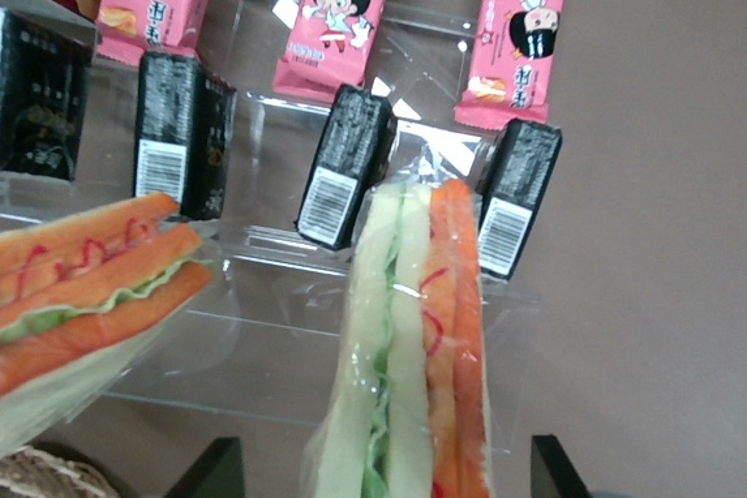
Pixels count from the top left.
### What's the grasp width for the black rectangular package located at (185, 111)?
46 millimeters.

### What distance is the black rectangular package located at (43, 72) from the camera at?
231 millimeters.

